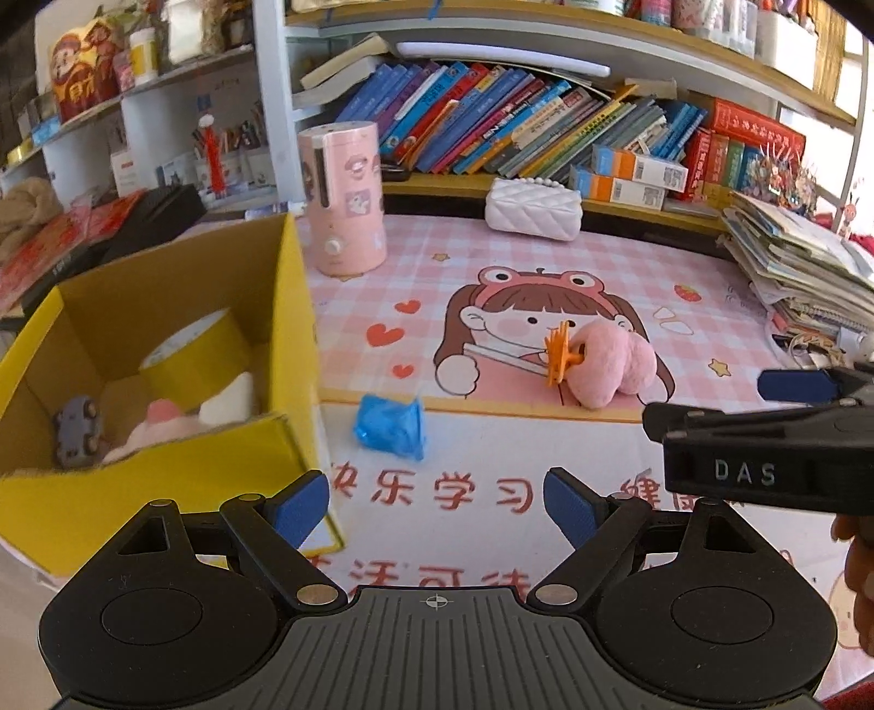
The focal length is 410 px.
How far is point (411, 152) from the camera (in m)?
0.562
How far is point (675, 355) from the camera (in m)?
0.333
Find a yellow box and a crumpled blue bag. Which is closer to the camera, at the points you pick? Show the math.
Yellow box: at (164, 486), depth: about 13.5 cm
Crumpled blue bag: at (391, 426), depth: about 25.0 cm
Depths: 13.5 < 25.0
Closer: yellow box
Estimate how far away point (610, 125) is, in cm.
48.8
